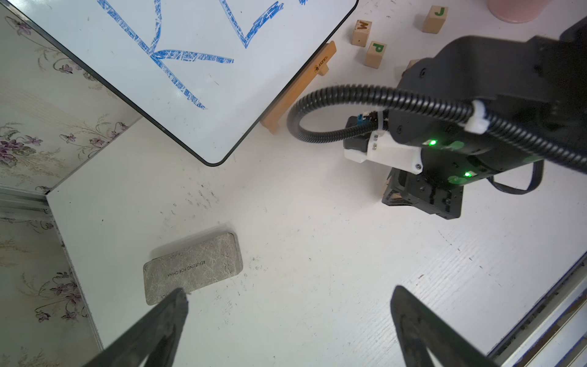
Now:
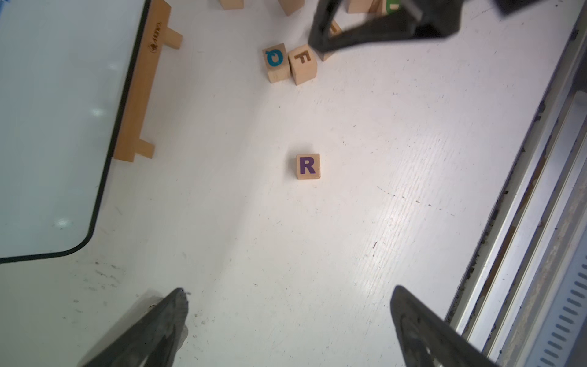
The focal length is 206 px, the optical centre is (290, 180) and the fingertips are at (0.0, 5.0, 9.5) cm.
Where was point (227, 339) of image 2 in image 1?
[269, 291]
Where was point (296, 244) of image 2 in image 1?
[354, 243]
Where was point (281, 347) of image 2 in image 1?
[309, 322]
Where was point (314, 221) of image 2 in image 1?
[376, 233]
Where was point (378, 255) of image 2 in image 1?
[421, 287]
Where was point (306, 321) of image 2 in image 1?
[339, 311]
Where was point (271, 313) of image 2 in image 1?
[313, 288]
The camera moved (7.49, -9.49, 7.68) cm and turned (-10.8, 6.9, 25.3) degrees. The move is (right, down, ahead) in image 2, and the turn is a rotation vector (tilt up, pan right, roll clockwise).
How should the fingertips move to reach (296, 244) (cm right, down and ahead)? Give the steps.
In image 1: (354, 243)
Lens distortion: small
Corrected for the turn = (354, 243) rotated by (10.8, -6.9, -25.3) degrees = (338, 176)
Disparity in y = 176 - 244 = -68 px
Pixels from centre = 176 - 180 = -4 px
Depth = (focal length * move down - pixels from centre * move ahead) / disparity = (206 * (-9.49) - (-4) * 7.68) / (-68) = (-1954.94 - (-30.72)) / (-68) = -1924.22 / (-68) = 28.3 cm
Right of the camera: about 0.8 cm
Down from the camera: about 8.1 cm
Offset = (right, down, depth) - fingertips = (0.8, 8.1, 28.3) - (0.0, 5.0, 9.5) = (0.8, 3.1, 18.8) cm
Is that point where the fingertips would close? no
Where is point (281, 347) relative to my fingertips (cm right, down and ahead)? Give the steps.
In image 1: (309, 322)
Lens distortion: small
Corrected for the turn = (309, 322) rotated by (10.8, -6.9, -25.3) degrees = (329, 256)
Disparity in y = 256 - 347 = -91 px
Pixels from centre = 256 - 180 = 76 px
Depth = (focal length * move down - pixels from centre * move ahead) / disparity = (206 * (-9.49) - 76 * 7.68) / (-91) = (-1954.94 - 583.68) / (-91) = -2538.62 / (-91) = 27.9 cm
Right of the camera: about -1.2 cm
Down from the camera: about 21.3 cm
Offset = (right, down, depth) - fingertips = (-1.2, 21.3, 27.9) - (0.0, 5.0, 9.5) = (-1.2, 16.3, 18.4) cm
Is that point where the fingertips would close? no
